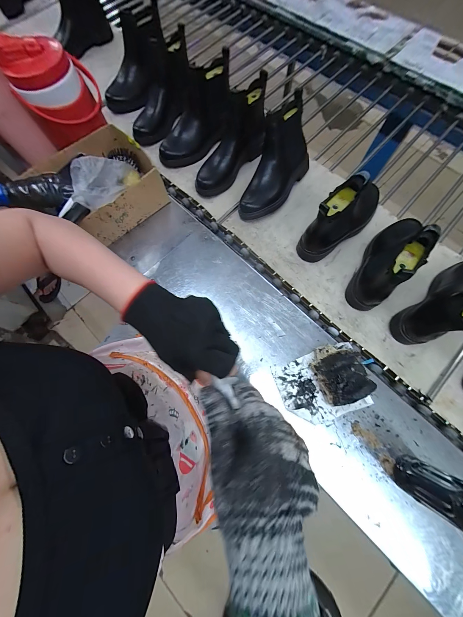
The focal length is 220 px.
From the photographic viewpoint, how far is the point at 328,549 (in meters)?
0.96

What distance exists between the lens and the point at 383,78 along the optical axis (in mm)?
724

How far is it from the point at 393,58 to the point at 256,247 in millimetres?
778

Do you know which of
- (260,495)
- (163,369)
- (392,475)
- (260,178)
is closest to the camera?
(260,495)

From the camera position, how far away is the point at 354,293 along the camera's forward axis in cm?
50.0

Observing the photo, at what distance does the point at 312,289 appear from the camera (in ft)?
1.79

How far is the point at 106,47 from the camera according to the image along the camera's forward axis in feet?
2.81

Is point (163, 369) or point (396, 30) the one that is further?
point (396, 30)

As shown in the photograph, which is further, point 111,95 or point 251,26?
point 251,26

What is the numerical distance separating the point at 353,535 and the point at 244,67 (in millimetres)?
1905

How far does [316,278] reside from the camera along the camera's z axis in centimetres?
54.9

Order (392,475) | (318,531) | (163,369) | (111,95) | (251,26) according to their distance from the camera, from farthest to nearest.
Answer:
1. (318,531)
2. (251,26)
3. (111,95)
4. (392,475)
5. (163,369)

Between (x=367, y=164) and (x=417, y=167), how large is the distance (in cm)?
13.1

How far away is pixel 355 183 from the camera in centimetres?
43.6

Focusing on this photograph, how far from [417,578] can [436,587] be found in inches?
1.18

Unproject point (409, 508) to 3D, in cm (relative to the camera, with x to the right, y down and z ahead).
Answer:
(31.1, 34.9, 39.2)

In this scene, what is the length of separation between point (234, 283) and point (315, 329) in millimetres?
207

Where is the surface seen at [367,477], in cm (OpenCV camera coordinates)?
(24.7, 30.7, 40.8)

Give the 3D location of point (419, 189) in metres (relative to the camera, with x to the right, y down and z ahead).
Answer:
(0.518, -0.330, 0.621)

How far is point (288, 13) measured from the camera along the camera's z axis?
2.591 feet

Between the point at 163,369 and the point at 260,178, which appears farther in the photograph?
the point at 260,178

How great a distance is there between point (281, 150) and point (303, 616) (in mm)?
690

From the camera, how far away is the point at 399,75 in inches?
27.97
